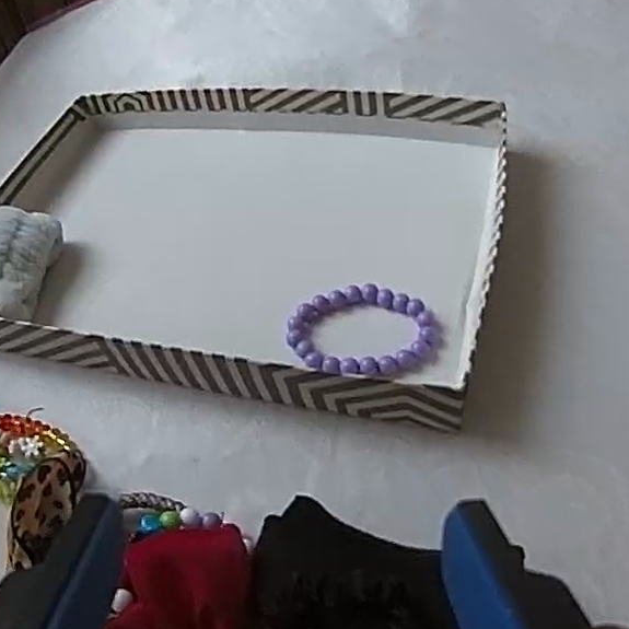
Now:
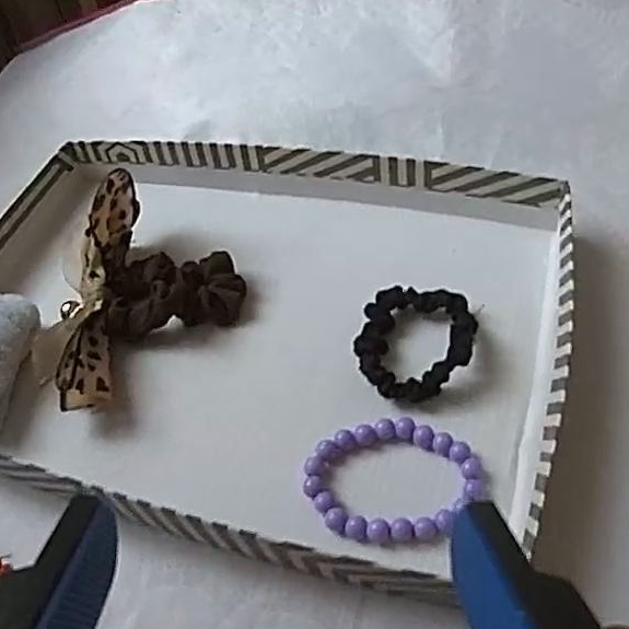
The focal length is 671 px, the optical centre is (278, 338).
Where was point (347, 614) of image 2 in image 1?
[325, 436]
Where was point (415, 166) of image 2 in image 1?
[375, 98]
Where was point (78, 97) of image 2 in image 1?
[88, 62]
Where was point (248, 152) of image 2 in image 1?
[237, 94]
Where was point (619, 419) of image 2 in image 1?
[553, 284]
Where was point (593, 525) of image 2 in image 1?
[532, 363]
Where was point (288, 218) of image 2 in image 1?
[271, 147]
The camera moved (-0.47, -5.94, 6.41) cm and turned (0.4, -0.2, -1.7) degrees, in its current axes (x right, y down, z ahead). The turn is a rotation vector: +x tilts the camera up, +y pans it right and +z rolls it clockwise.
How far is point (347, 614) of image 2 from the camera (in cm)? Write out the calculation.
In image 1: (325, 436)
Lens distortion: too large to triangulate
Depth by eye ≈ 24.4 cm
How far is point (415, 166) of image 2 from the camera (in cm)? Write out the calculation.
In image 1: (375, 98)
Lens distortion: too large to triangulate
Depth by eye ≈ 35.9 cm
